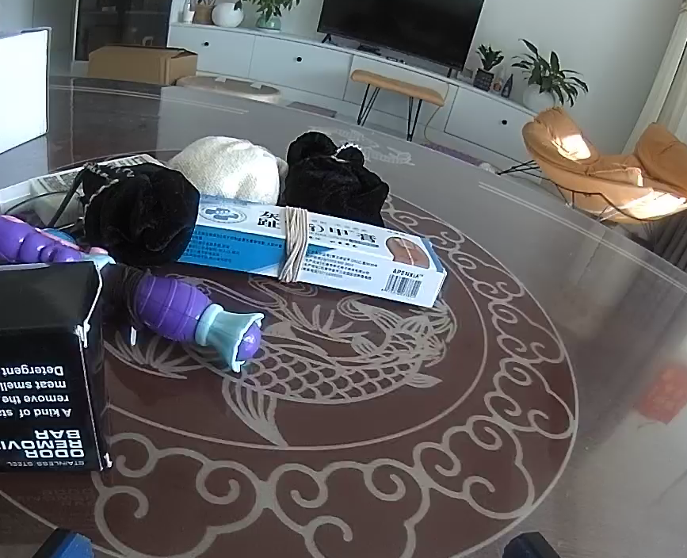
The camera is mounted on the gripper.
Check whether the spot at pixel column 455, row 347 lies at a greater depth than the table @ column 642, row 364.
Answer: Nope.
Check whether the spot at pixel column 630, row 156 lies at a greater depth than the spot at pixel column 329, row 92.
Answer: Nope.
Check whether the spot at pixel column 194, row 423 lies at a greater depth than the spot at pixel column 432, row 100.
Answer: Nope.
Check whether the spot at pixel column 341, row 386 lies at a greater depth than the spot at pixel column 180, row 451.
Answer: Yep.
Determine the distance from the spot at pixel column 432, row 100 to the table @ column 642, row 364. In inches, please. Leave out the unit.
Answer: 94.4
